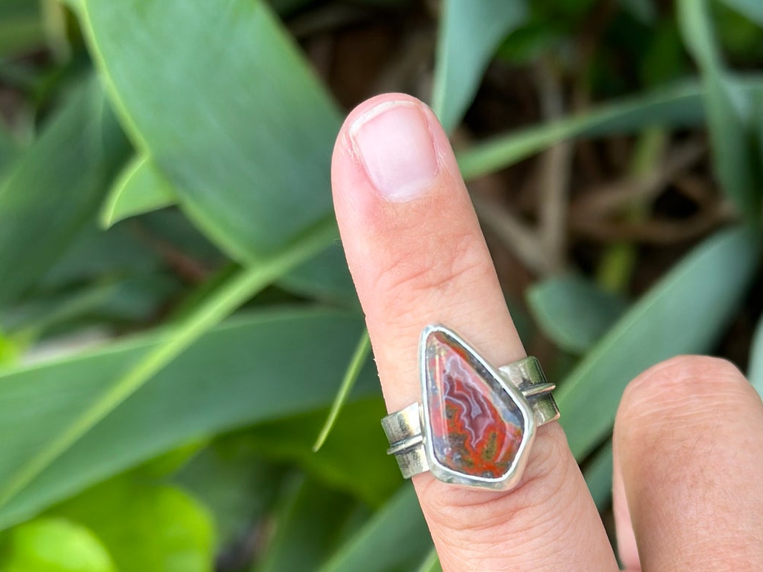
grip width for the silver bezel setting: 0.012 meters.
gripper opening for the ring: 0.019 meters.
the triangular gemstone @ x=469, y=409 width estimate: 0.011 meters.
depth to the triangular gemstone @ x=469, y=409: 0.153 meters.
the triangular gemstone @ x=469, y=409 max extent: 0.018 meters.
